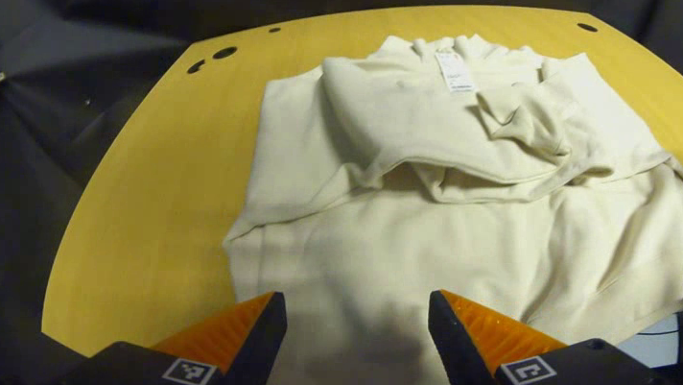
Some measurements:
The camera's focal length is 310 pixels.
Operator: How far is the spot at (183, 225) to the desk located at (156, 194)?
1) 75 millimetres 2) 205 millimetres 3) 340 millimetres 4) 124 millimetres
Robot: 1
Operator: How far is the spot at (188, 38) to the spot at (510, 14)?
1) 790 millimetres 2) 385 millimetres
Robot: 1
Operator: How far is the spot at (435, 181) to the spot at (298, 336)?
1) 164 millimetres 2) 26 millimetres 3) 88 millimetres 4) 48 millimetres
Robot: 1
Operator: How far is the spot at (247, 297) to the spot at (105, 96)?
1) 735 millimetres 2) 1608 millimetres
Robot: 1
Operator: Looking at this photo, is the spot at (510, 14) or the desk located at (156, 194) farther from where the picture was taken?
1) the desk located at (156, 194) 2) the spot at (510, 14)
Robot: 2
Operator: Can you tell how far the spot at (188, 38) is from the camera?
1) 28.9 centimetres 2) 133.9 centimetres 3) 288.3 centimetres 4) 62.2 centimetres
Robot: 4
